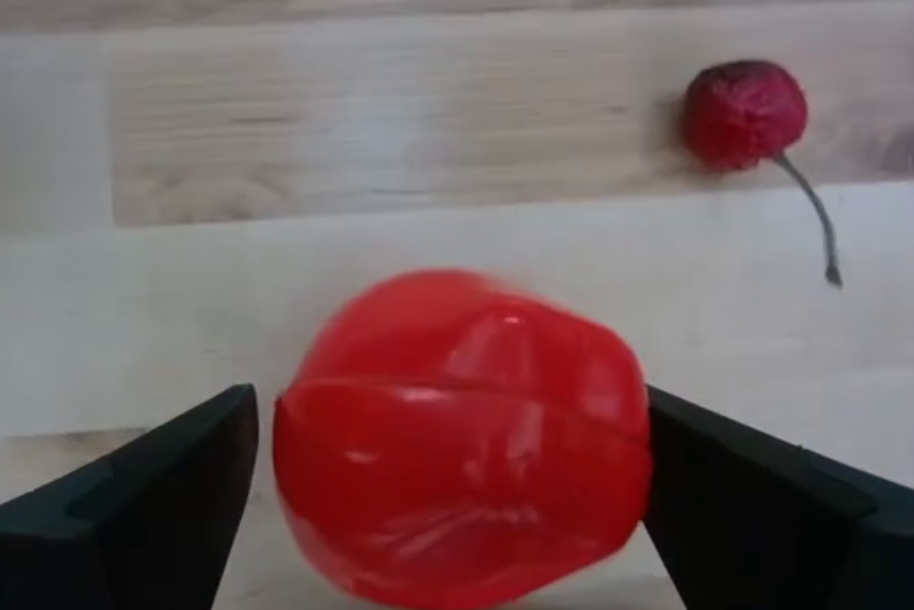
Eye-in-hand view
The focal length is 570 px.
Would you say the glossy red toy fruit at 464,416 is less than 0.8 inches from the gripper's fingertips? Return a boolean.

False

